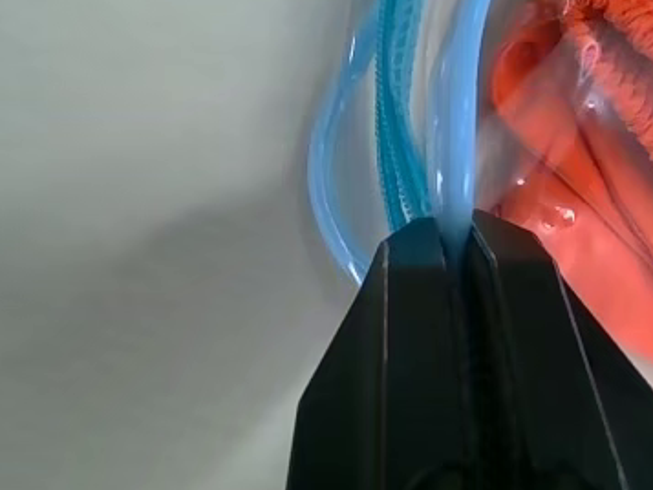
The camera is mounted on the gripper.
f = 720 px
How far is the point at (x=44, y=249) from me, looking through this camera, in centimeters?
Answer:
approximately 12.5 centimeters
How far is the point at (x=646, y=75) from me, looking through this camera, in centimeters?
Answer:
approximately 12.4 centimeters
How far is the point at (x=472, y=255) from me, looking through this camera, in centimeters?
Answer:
approximately 8.1 centimeters
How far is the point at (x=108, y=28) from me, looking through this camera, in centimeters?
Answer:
approximately 13.1 centimeters
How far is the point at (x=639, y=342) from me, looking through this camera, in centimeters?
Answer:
approximately 14.6 centimeters
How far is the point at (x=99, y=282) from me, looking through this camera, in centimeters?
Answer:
approximately 12.8 centimeters
